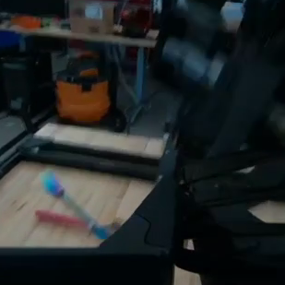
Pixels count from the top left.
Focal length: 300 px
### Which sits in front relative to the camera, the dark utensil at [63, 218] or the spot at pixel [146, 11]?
dark utensil at [63, 218]

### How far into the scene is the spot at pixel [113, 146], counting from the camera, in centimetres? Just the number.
72.6

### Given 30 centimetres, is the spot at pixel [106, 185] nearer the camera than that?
no

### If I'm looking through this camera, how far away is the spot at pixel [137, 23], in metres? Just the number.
2.720

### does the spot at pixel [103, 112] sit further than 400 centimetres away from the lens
no

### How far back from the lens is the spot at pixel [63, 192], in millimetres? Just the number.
573

